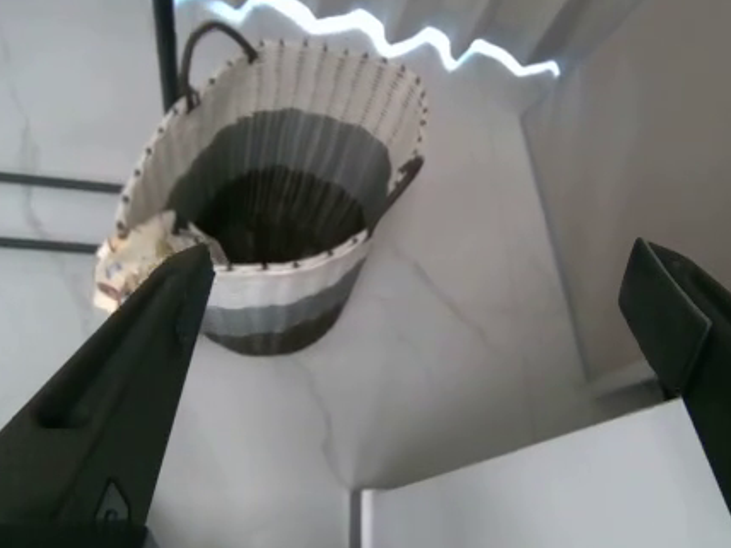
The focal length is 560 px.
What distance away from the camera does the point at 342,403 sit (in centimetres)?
109.2

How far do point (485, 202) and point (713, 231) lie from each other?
529 mm

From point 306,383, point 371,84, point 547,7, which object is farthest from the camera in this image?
point 547,7

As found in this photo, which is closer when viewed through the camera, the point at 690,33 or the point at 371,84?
the point at 371,84

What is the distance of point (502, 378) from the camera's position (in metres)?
1.212

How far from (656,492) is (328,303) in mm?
629

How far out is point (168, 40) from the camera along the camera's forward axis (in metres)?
0.703

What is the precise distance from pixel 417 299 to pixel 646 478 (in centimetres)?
89.7

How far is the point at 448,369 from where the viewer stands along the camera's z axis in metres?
1.184

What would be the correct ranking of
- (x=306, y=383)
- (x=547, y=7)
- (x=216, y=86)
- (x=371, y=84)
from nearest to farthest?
(x=216, y=86)
(x=371, y=84)
(x=306, y=383)
(x=547, y=7)

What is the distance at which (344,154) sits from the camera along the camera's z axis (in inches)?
41.72

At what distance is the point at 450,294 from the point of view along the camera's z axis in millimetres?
1261

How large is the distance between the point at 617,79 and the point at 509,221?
41.3 cm

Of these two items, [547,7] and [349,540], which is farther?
[547,7]

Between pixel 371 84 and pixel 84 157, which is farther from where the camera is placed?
pixel 84 157

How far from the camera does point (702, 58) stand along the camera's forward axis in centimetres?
106.6

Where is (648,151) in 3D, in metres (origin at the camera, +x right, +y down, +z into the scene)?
(0.611, -0.266, 1.173)

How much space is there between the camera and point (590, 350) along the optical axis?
126.5 centimetres

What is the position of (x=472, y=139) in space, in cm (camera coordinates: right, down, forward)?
(28.3, -35.9, 145.8)

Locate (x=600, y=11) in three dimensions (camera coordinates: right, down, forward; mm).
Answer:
(584, -655, 1347)

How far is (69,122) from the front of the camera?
118.7cm

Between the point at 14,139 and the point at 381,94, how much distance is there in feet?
2.543

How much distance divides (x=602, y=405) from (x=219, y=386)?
0.845m
